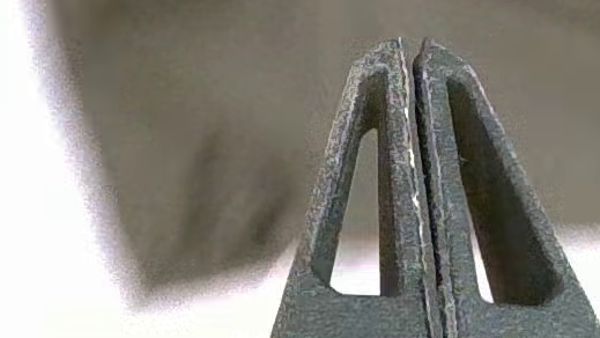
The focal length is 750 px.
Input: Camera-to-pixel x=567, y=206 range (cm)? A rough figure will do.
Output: About 22 centimetres.
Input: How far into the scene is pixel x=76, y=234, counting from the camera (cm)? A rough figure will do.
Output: About 23 centimetres.
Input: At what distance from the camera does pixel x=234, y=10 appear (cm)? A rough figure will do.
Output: About 21 centimetres.
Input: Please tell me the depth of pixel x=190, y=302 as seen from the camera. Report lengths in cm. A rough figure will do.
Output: About 24 centimetres.
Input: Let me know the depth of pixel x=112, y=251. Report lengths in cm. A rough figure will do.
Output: About 23 centimetres.
